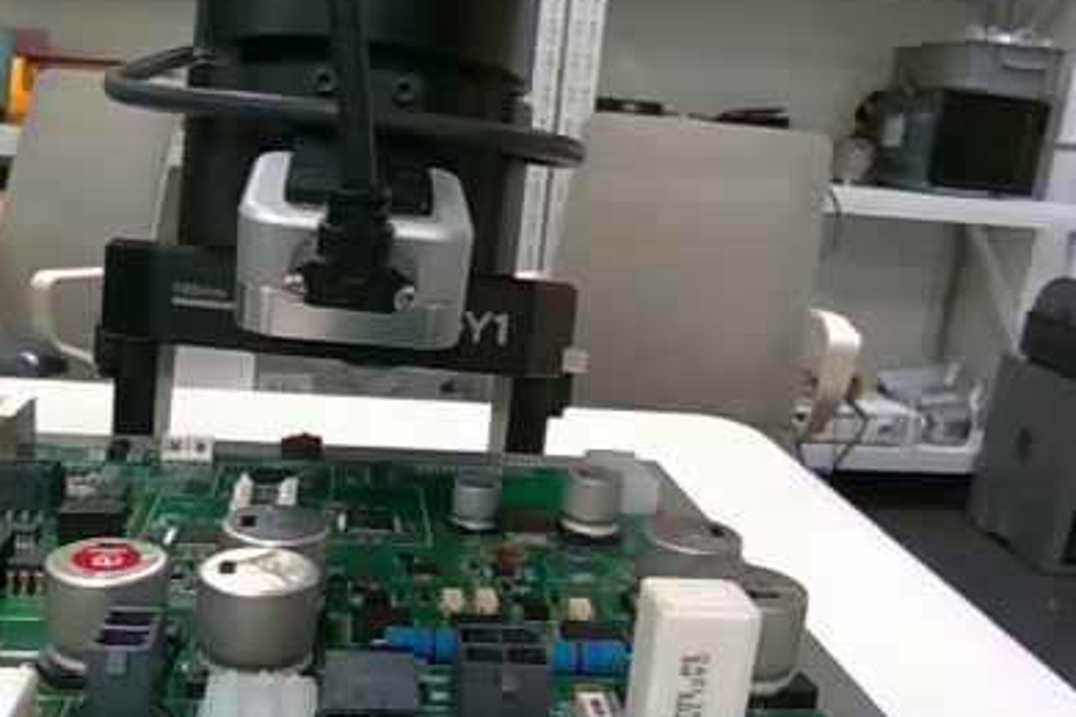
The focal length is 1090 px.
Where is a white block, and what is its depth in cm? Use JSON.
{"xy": [691, 679], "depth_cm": 14.4}
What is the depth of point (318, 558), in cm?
18.3
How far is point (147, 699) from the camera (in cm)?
14.6
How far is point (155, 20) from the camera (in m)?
2.504
